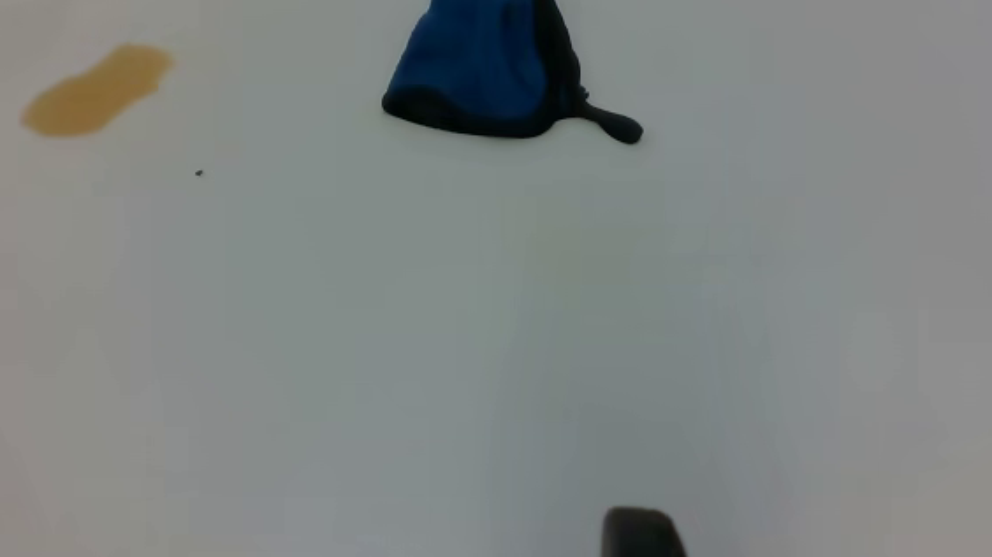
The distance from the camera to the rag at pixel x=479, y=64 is 62.3 centimetres.
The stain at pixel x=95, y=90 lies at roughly 63.3 centimetres from the camera.
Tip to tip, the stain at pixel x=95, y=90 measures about 9.0 centimetres.
